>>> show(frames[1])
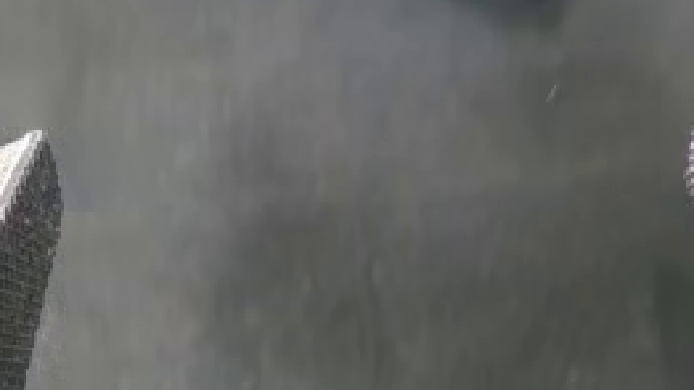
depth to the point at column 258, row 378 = 22.1 centimeters
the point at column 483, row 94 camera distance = 24.8 centimeters
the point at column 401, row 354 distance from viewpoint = 22.7 centimeters
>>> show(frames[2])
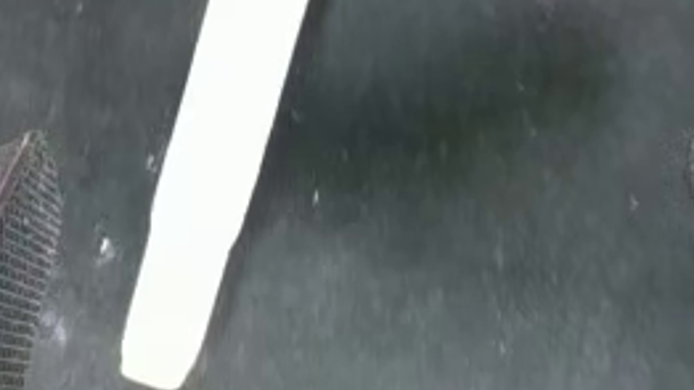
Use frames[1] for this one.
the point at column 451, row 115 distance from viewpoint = 24.5 centimeters
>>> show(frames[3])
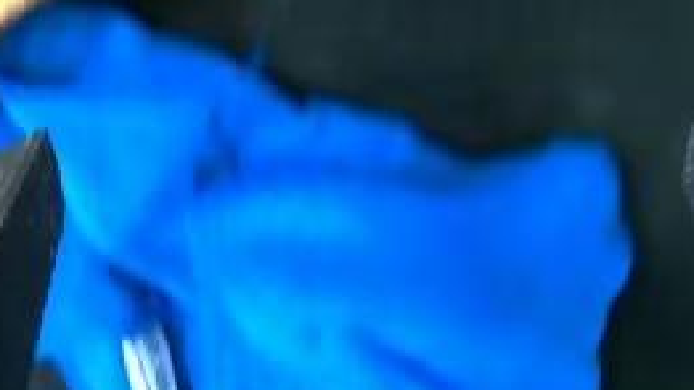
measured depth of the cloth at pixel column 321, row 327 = 24.3 centimeters
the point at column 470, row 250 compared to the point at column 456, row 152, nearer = the point at column 470, row 250
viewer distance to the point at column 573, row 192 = 23.2 centimeters
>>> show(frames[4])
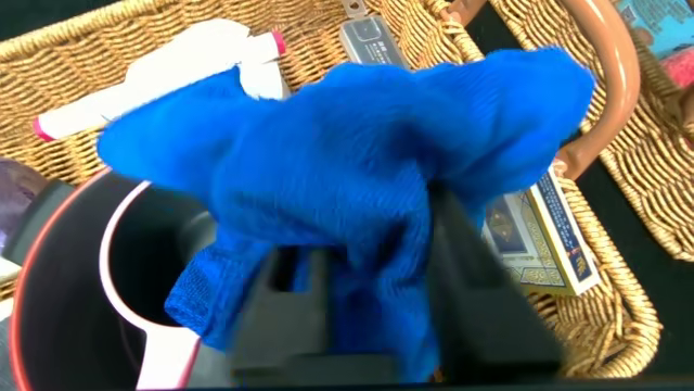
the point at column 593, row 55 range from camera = 23.2 centimeters
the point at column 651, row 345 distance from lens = 16.0 centimeters
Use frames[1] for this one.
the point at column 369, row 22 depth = 25.0 centimeters
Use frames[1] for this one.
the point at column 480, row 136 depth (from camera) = 24.5 centimeters
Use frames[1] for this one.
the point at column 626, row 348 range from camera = 23.4 centimeters
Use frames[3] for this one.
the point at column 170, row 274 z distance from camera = 24.5 centimeters
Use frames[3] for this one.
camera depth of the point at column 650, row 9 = 25.5 centimeters
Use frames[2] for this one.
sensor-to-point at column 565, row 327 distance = 16.7 centimeters
